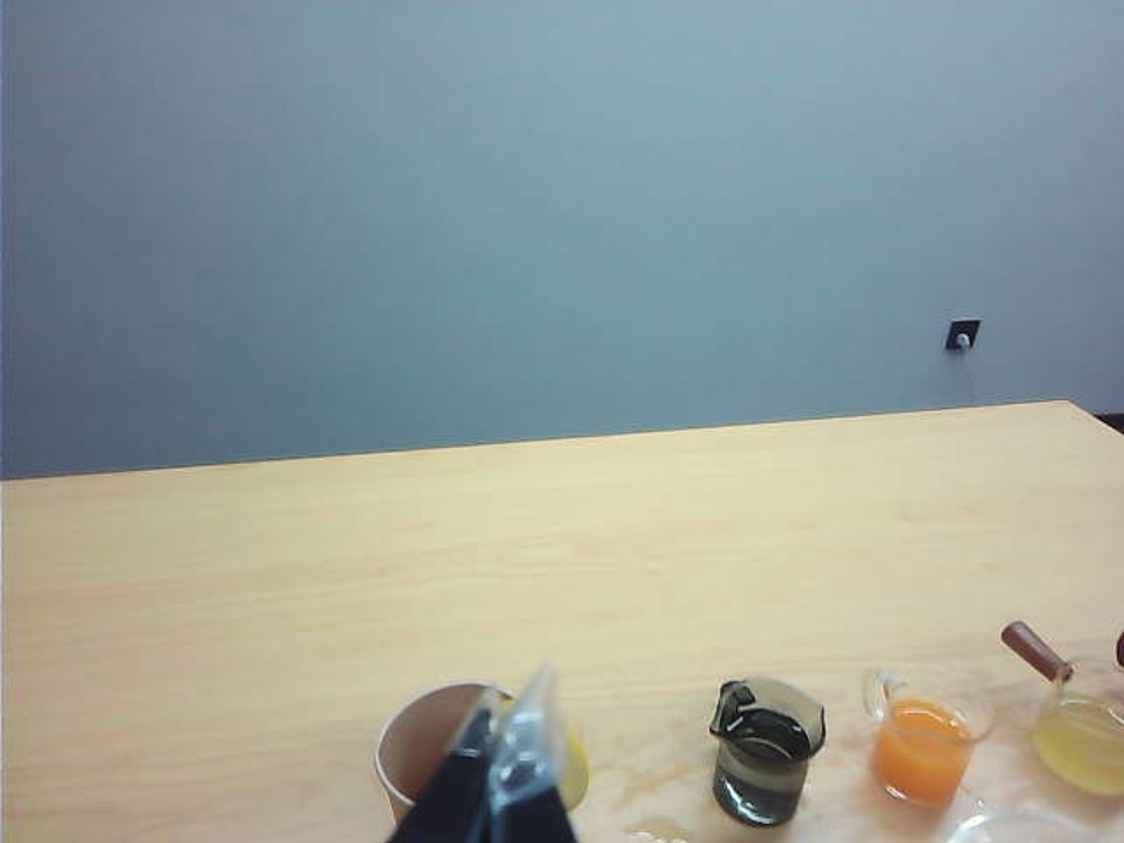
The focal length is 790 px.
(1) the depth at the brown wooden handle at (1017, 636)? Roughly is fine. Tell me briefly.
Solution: About 538 millimeters.
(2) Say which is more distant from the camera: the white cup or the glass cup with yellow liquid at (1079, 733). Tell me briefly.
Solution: Farther: the glass cup with yellow liquid
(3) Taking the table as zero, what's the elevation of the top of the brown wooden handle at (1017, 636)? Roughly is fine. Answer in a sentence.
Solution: Its top is 42 millimeters up.
